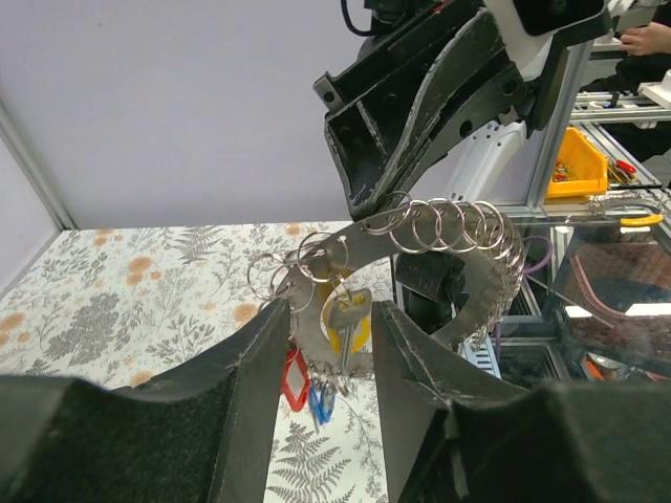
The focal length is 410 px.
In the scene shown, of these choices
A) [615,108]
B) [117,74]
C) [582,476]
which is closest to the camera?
[582,476]

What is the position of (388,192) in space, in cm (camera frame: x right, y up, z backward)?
(2.2, 2.9, -18.1)

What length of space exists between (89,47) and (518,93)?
0.75 meters

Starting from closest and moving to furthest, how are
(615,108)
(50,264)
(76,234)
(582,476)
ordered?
1. (582,476)
2. (50,264)
3. (76,234)
4. (615,108)

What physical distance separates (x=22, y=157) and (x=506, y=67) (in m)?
0.94

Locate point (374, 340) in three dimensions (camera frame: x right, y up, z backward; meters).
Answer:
(0.013, -0.029, -0.141)

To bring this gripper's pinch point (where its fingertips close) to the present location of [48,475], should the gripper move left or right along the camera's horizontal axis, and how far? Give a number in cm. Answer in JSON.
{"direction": "left", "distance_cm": 1.9}

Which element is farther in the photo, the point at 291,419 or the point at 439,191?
the point at 439,191

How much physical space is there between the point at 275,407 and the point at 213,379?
4.8 cm

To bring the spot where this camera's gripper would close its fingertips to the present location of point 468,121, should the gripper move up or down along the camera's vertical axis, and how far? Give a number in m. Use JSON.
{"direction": "up", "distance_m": 0.089}

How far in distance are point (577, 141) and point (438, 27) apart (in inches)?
33.37

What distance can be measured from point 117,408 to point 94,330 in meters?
0.73

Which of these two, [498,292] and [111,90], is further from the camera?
[111,90]

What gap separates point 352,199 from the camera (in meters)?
0.18

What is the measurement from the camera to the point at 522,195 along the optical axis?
84.1 centimetres

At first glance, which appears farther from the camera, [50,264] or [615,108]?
[615,108]

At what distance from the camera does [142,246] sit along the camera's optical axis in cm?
82.2

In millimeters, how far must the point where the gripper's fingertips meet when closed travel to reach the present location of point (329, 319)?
33

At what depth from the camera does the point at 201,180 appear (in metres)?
0.85

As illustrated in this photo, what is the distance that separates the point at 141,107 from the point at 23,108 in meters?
0.23

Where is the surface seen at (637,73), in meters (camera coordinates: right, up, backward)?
(0.938, 0.573, -1.260)

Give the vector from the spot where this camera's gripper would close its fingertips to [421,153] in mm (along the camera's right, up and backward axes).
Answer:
(44, 68, -46)

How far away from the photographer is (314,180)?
0.84 m

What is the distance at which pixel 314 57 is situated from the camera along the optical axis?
682 mm

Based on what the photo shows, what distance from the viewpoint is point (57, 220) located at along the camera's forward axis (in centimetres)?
90.3

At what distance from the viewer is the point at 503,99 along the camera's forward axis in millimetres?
213

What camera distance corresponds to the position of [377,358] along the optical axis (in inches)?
5.10
